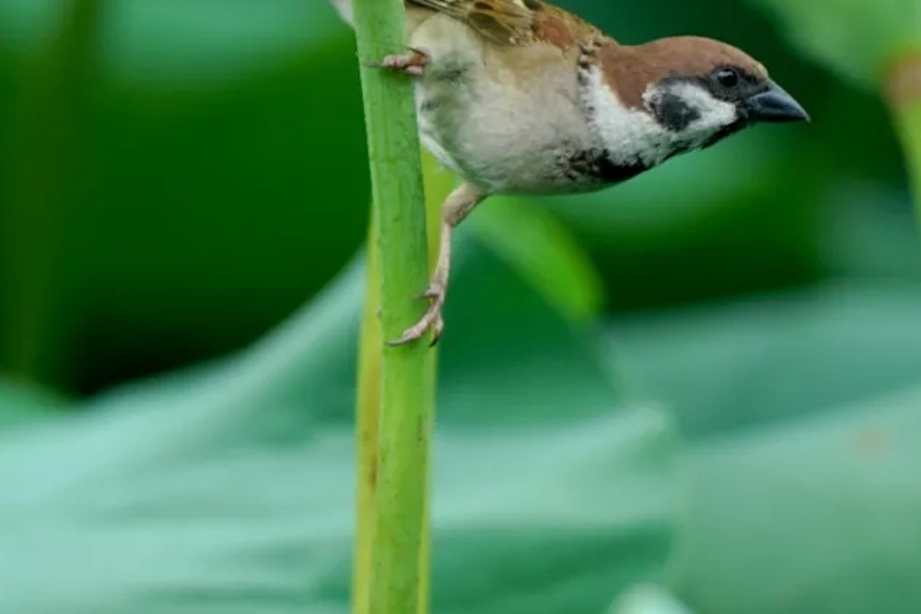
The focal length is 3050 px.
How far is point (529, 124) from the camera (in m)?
0.673
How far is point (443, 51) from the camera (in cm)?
67.9
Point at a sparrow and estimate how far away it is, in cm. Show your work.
Pixel: (550, 97)
Endpoints: (374, 63), (806, 120)
Size in pixels = √((806 - 374)² + (120 - 63)²) = 436 px
True size ≈ 9.8 cm
Depth = focal length · true size / size in pixels = 3050 · 9.8 / 436 = 68.6 cm
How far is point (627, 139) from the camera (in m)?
0.679
